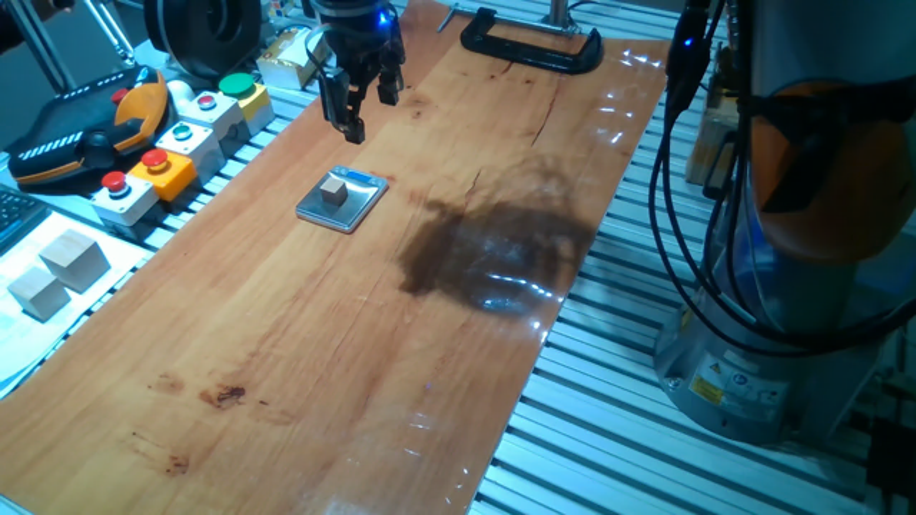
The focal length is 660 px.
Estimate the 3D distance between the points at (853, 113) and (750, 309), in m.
0.258
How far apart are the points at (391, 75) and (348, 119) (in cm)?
10.1
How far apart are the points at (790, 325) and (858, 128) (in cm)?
25.3
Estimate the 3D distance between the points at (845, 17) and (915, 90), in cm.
7.4
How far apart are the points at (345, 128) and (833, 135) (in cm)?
52.1
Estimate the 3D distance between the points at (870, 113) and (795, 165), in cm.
5.8
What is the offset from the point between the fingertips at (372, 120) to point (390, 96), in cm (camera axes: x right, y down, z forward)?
2.0, -3.5, 1.6
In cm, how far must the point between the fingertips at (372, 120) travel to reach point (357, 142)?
4.8
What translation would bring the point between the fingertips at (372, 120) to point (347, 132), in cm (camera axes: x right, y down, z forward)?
-2.5, 2.4, -4.7
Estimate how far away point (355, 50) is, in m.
0.728
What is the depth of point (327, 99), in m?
0.748
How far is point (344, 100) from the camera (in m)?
0.746
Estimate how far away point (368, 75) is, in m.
0.763
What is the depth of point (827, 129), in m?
0.471
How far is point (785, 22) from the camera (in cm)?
46.8
